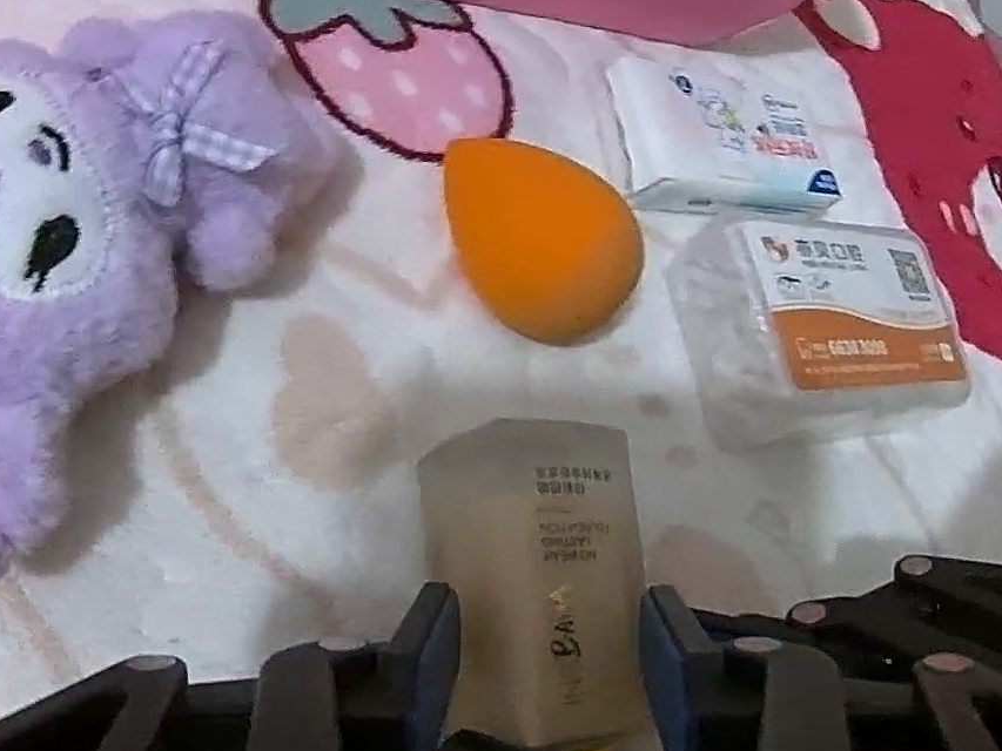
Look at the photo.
If a depth map placed the tissue pack at the distance where the beige foundation tube really is, would the mapped distance for the tissue pack be too high or too low? Format: JSON
Answer: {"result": "too low"}
To increase the gap between the beige foundation tube and the tissue pack by moving only the beige foundation tube, do I sweep it left or right in the image? Format: JSON
Answer: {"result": "left"}
If a portrait-mode effect kept the foreground crisp and blurred the background, which of the purple plush or the orange sponge would end up sharper? Format: JSON
Answer: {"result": "the purple plush"}
Is the claim 'the beige foundation tube is nearer the camera than the tissue pack' false? Format: JSON
Answer: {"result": "no"}
Is the beige foundation tube the wrong answer to 'which is more to the right in this image, the beige foundation tube or the tissue pack?'
Format: JSON
Answer: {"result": "yes"}
Would moving the orange sponge a bit to the left, as the camera sees it, bring it sideways closer to the purple plush? Format: JSON
Answer: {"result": "yes"}
